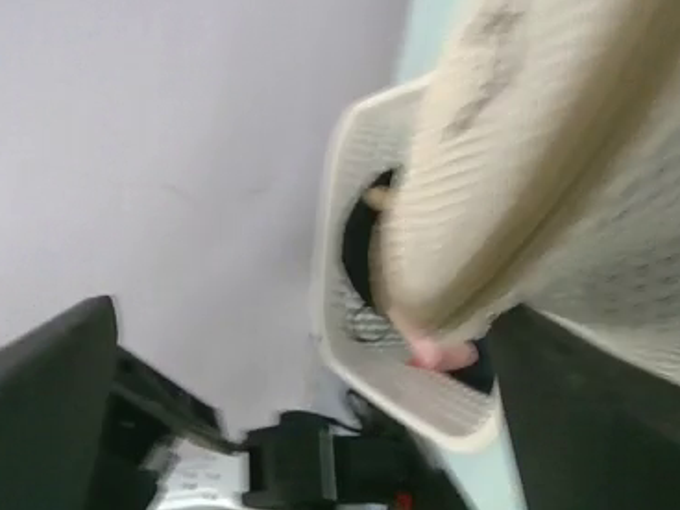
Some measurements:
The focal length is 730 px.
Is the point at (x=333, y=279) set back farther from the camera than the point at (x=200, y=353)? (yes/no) No
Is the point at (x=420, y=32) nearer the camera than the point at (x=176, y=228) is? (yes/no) Yes
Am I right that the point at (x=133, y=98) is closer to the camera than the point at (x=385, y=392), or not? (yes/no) No
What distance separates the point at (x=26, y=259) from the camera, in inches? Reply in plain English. In camera coordinates, the point at (x=26, y=259) has a depth of 32.4 in.
